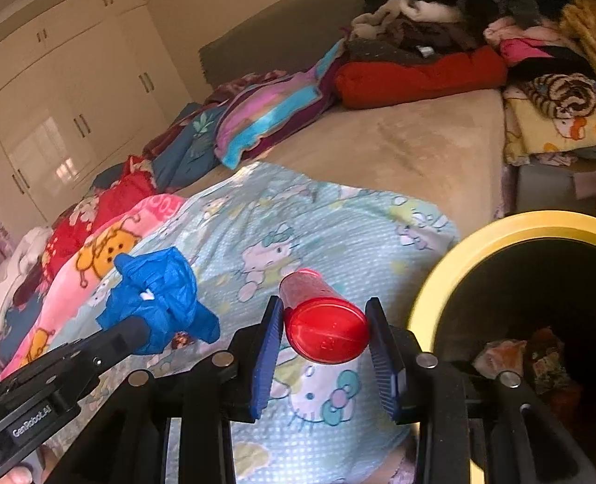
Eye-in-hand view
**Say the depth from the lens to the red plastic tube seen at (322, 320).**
0.108m

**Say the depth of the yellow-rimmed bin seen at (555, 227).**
0.194m

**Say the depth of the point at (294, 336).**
0.108m

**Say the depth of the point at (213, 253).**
0.451m

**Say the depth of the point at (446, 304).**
0.215m

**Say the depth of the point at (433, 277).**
0.220m

